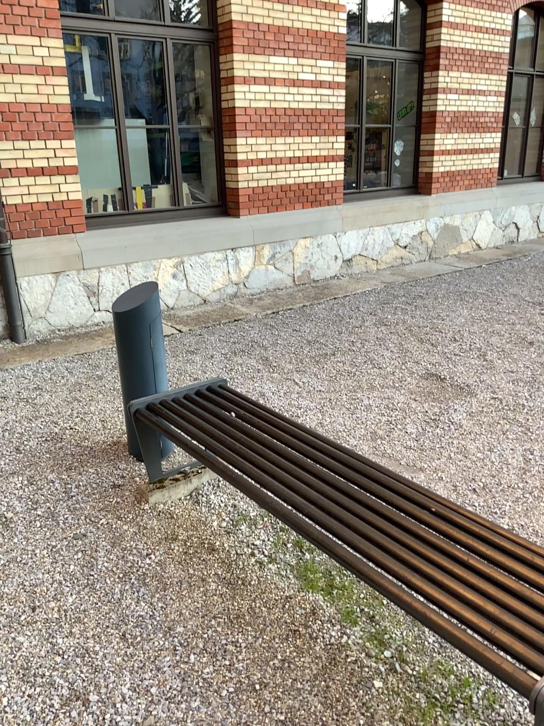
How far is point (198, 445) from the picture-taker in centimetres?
246

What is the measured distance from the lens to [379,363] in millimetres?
4719

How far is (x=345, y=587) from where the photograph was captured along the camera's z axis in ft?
7.63

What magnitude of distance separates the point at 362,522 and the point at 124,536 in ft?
4.01

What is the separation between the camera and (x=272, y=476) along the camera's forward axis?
2207 millimetres

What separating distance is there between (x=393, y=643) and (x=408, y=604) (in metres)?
0.57

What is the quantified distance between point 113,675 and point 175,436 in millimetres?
923

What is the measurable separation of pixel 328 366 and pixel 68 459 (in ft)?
7.06

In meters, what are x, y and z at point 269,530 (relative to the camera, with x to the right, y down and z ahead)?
(-0.01, 0.79, 2.71)

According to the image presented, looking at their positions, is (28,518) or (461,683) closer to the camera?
(461,683)

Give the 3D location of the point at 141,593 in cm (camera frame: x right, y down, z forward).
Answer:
(-50, 92, 232)

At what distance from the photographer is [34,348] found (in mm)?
4922

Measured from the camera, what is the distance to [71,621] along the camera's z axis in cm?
218

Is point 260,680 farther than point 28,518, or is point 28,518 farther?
point 28,518

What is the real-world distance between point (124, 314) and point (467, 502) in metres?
1.93

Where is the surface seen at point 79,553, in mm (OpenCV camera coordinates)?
(-812, 838, 2543)

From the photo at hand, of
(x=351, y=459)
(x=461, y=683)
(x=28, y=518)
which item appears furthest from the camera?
(x=28, y=518)

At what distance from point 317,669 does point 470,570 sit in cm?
65

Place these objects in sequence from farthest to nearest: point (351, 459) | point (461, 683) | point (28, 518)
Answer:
point (28, 518) > point (351, 459) > point (461, 683)

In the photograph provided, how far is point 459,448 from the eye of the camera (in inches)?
134

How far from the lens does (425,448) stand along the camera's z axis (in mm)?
3434

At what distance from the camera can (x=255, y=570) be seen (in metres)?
2.45
